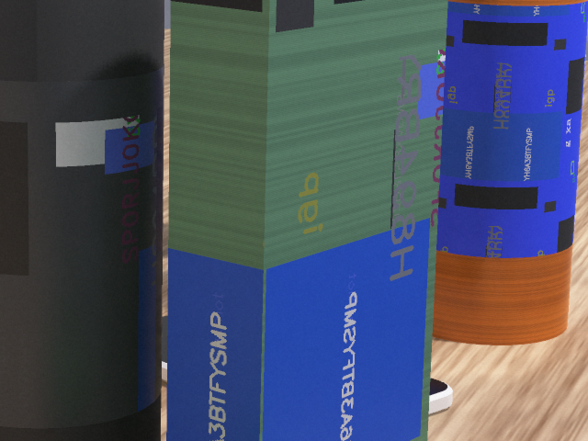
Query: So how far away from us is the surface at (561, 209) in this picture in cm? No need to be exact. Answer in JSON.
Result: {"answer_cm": 78}
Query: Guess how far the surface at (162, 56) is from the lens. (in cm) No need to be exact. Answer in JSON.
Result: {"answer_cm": 56}
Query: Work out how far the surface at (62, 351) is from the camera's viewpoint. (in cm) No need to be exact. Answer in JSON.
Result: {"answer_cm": 55}
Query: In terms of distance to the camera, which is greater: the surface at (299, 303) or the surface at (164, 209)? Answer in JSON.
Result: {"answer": "surface at (164, 209)"}
